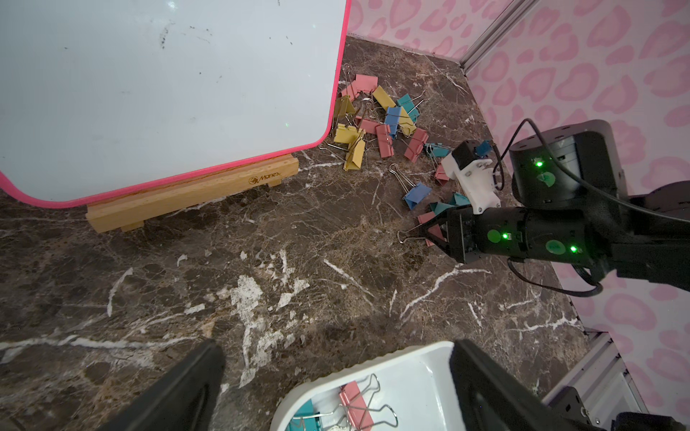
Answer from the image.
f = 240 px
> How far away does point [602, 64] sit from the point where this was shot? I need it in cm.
49.3 centimeters.
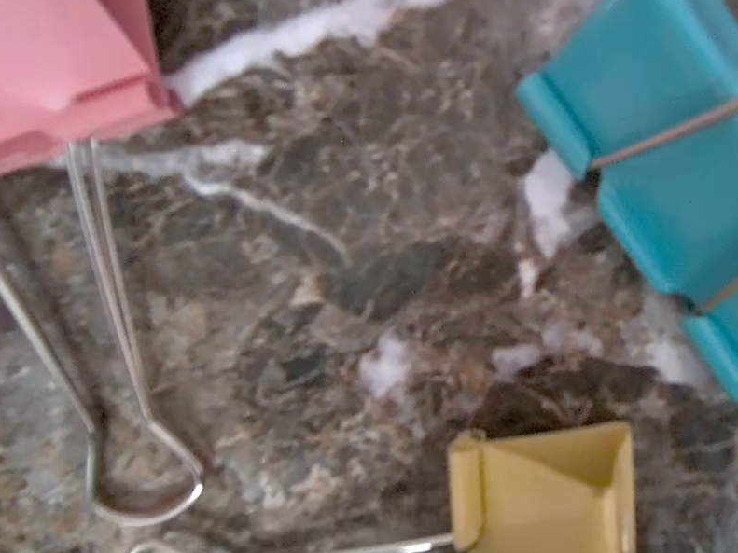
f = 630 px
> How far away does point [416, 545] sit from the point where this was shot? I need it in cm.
10.3 centimeters.
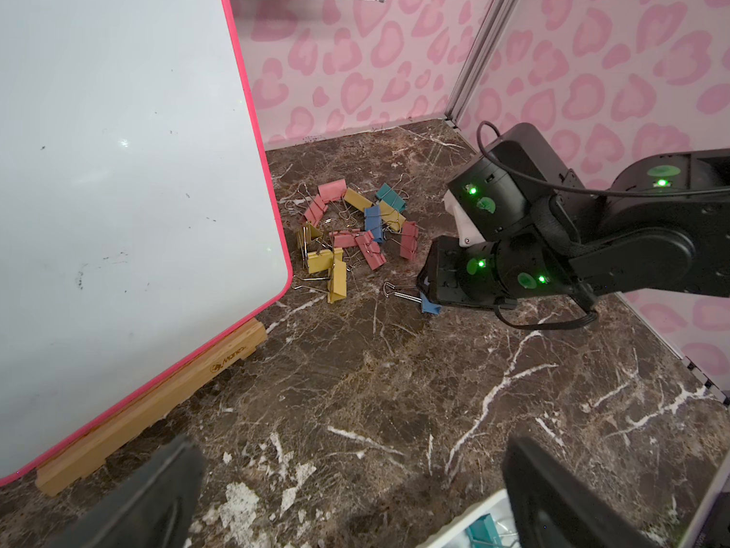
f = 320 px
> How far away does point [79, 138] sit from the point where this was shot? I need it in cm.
18.7 centimeters.
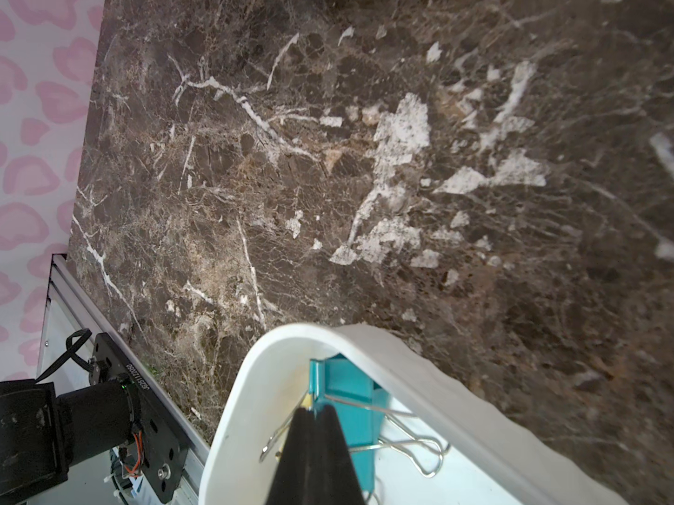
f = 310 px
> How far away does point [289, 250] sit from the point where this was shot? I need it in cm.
22.5 centimeters.
